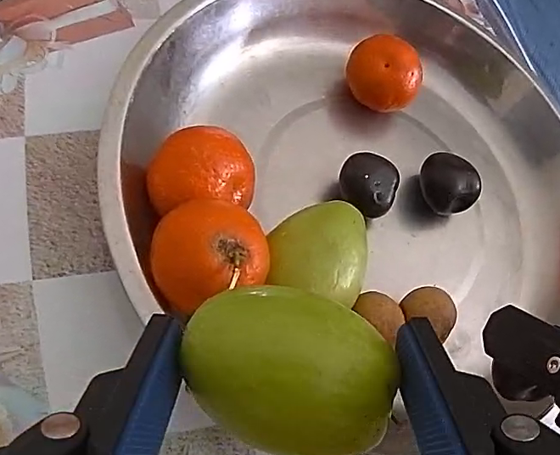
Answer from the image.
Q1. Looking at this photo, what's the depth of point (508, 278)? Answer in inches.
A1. I'd estimate 9.1 inches.

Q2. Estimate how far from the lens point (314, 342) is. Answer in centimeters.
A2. Maybe 10.3 centimeters.

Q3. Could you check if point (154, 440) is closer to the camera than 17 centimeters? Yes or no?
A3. yes

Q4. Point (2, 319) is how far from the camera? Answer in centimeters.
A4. Close to 16.4 centimeters.

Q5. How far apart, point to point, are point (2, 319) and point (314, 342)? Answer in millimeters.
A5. It's about 122 millimeters.

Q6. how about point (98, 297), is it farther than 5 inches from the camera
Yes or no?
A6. yes

